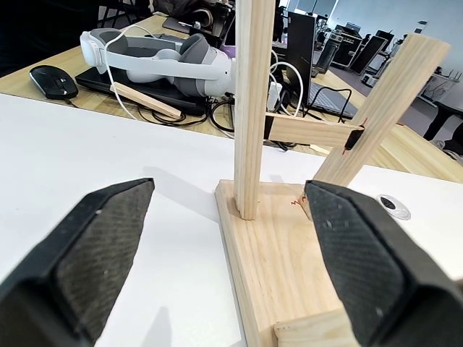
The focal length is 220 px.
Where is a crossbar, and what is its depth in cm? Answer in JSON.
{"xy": [308, 131], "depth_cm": 21.5}
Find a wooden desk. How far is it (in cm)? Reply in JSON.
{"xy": [28, 86], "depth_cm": 40.4}
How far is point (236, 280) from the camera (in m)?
0.210
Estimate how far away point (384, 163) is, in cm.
54.3
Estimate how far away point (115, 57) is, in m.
0.397
